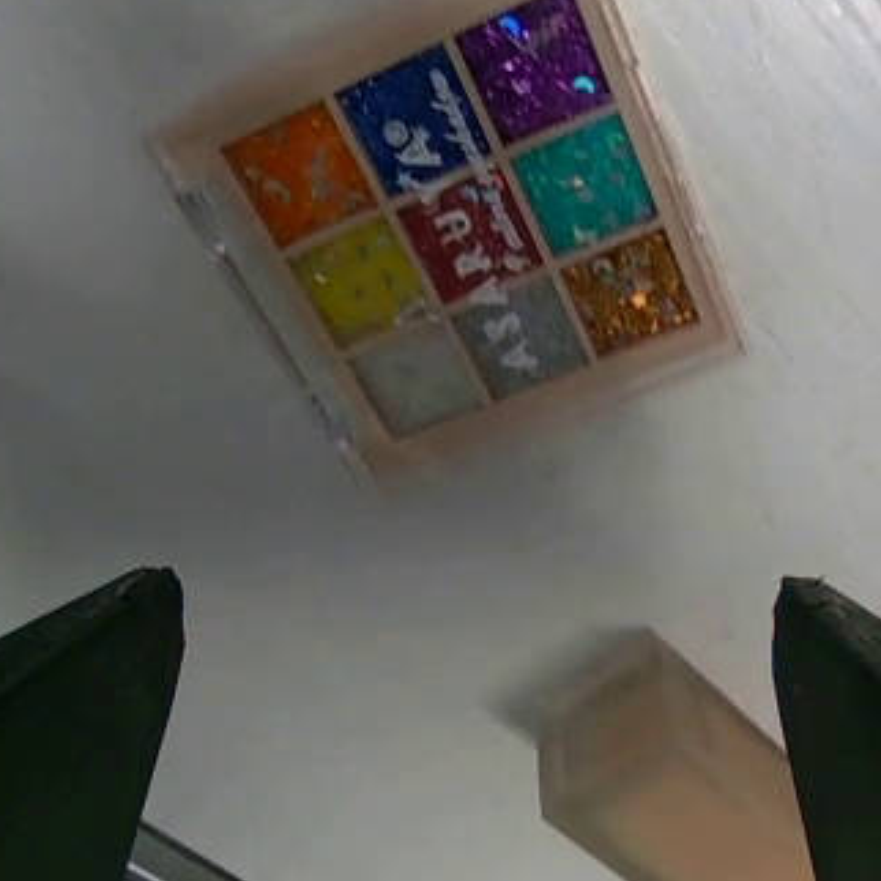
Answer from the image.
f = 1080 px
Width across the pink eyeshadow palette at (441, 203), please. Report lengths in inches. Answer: 2.8in.
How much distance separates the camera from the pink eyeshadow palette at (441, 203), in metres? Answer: 0.166m.
